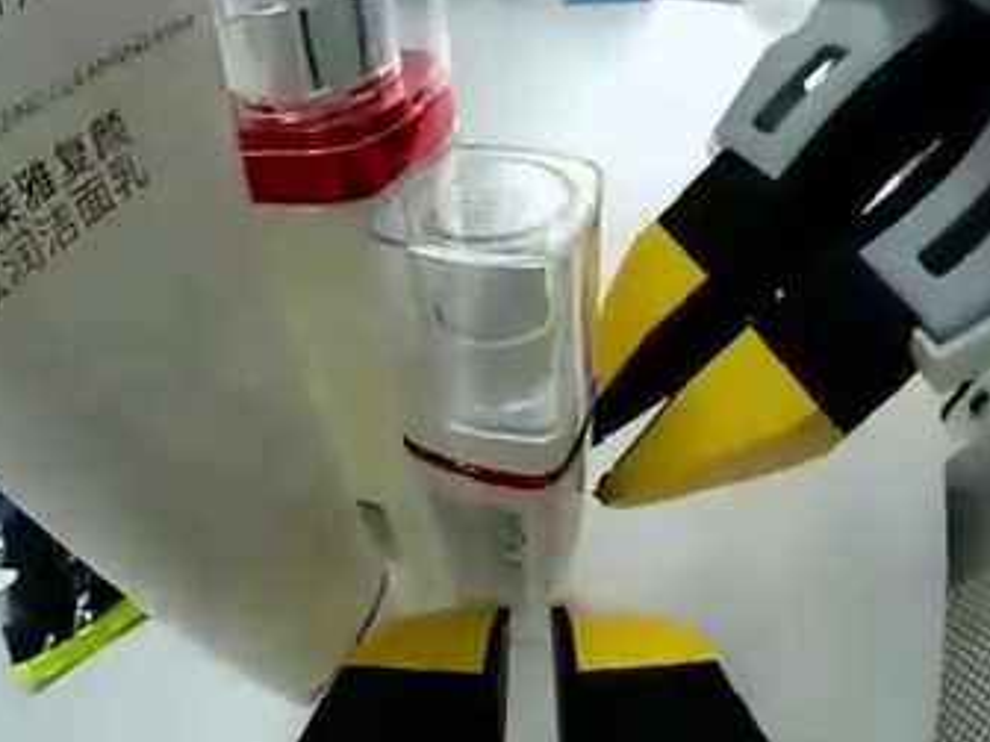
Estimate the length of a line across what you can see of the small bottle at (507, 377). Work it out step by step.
Physical size ~ 2.7 cm
Endpoints: (402, 373), (590, 381)
Size in the image = sqrt((590 - 402)**2 + (381 - 373)**2) = 188 px
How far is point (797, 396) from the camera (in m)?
0.094
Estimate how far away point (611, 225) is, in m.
0.295
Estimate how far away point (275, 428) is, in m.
0.084
